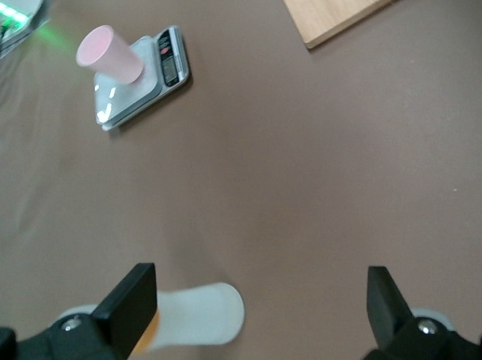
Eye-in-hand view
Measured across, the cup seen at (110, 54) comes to 6.8 cm.
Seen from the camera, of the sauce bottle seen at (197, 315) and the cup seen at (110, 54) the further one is the cup.
